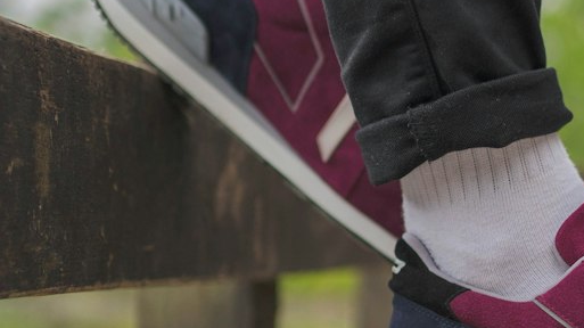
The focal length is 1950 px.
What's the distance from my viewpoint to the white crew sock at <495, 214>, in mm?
Depth: 986 millimeters.
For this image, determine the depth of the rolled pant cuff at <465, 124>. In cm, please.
It's roughly 93.6 centimeters from the lens.
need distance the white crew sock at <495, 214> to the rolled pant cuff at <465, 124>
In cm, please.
I'd say 6.9 centimeters.
